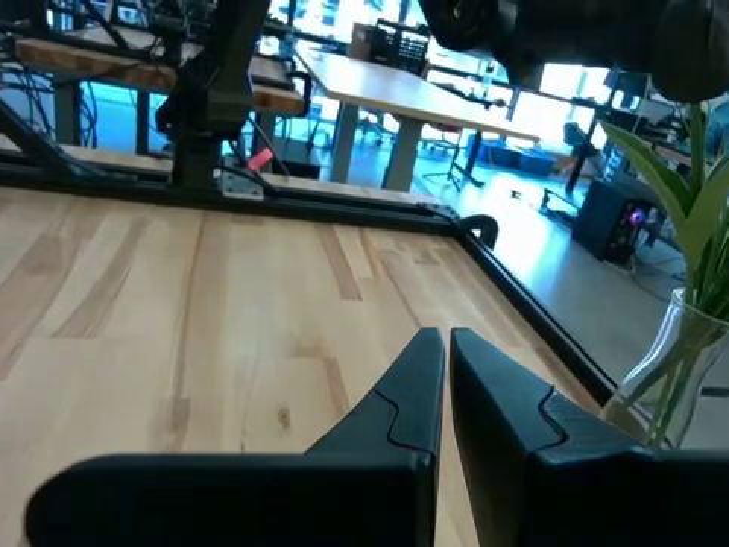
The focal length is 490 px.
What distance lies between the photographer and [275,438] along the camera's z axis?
0.326 m

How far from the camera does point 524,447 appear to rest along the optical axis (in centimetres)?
5.9

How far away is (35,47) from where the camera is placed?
4.681ft

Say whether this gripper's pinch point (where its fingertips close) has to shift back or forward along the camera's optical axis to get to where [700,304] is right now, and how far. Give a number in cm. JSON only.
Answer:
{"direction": "forward", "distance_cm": 17.7}

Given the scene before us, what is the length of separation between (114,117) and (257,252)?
2.612 meters

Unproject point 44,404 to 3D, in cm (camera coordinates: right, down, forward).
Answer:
(-19.4, 8.0, 31.8)

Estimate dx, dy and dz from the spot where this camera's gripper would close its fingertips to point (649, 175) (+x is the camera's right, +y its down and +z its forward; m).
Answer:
(0.128, -0.068, 0.135)

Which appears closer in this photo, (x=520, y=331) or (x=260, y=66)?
(x=520, y=331)

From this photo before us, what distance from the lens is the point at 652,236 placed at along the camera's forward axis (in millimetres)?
3291

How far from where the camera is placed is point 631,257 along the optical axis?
326.3cm

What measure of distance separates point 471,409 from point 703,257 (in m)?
0.265

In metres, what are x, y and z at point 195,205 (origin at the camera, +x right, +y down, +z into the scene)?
(-0.208, -0.084, 0.632)

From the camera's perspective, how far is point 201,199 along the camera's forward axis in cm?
63.1

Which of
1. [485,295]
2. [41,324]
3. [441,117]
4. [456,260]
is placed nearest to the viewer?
[41,324]

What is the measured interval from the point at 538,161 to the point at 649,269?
212.1 cm

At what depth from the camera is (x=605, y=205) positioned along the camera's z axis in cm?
322.1

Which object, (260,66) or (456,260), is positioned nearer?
(456,260)

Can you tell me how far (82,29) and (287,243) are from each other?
1.521m

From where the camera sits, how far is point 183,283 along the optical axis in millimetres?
473

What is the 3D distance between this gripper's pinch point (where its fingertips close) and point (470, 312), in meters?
0.431

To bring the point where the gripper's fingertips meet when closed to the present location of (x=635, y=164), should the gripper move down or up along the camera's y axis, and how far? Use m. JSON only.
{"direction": "up", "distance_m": 0.074}

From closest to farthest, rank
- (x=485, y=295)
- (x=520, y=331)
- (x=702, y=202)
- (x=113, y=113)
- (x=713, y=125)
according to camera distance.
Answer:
(x=713, y=125), (x=702, y=202), (x=520, y=331), (x=485, y=295), (x=113, y=113)

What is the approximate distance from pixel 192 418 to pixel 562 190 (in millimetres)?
4690

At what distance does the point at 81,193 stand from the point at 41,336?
283 millimetres

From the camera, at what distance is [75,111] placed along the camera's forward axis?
1590 millimetres

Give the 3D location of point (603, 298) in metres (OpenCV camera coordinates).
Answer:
(1.362, 0.142, 2.695)

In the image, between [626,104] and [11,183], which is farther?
[626,104]
